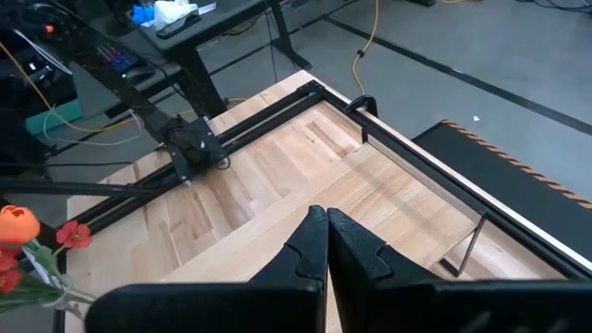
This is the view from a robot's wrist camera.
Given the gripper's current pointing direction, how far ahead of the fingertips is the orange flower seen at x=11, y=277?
Roughly 161 mm ahead of the tips.
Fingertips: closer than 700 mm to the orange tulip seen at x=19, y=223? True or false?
true
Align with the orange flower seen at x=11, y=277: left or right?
Left, that's it.
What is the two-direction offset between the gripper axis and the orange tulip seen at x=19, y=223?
It's 308 mm left and 110 mm down in the gripper's frame.
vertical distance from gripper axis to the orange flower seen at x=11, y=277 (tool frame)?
169 mm down.
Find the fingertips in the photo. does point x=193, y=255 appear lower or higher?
In the photo, point x=193, y=255 appears lower than the fingertips.
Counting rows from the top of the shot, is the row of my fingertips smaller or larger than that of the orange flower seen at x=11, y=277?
The row number is smaller for the fingertips.
